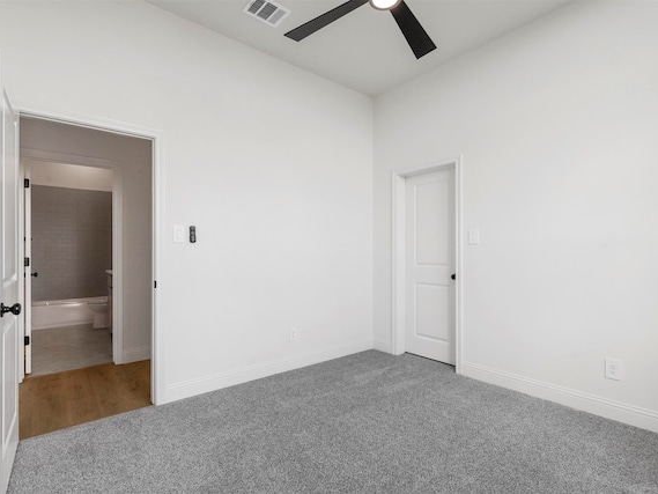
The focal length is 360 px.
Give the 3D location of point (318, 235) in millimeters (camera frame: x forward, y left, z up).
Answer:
(3615, 104, 115)

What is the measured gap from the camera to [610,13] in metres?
2.39

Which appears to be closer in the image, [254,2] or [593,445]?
[593,445]

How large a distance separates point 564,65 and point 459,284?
1.83m

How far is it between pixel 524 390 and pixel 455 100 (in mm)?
2521

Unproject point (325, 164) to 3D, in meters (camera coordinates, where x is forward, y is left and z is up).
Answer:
(3.67, 0.04, 0.83)

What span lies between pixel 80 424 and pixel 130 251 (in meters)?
1.78

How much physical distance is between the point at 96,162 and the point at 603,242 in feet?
14.2

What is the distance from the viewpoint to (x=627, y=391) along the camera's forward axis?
2.33 m

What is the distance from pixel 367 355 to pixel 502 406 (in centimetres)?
147

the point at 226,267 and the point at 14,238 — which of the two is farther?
the point at 226,267

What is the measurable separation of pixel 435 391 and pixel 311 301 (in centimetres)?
137

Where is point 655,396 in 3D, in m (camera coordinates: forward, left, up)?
(2.22, -2.00, -0.92)

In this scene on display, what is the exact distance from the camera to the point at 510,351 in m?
2.91

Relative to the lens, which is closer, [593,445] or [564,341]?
[593,445]

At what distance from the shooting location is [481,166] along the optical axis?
3.09m

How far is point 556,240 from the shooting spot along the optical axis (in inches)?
104

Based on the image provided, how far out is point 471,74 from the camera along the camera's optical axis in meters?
3.17

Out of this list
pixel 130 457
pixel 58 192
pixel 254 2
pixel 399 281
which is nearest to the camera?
pixel 130 457

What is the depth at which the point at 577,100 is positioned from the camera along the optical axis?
2.54m

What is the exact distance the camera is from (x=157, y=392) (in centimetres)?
259

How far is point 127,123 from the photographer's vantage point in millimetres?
2487

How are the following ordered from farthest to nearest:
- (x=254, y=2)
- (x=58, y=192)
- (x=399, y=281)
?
(x=58, y=192) → (x=399, y=281) → (x=254, y=2)
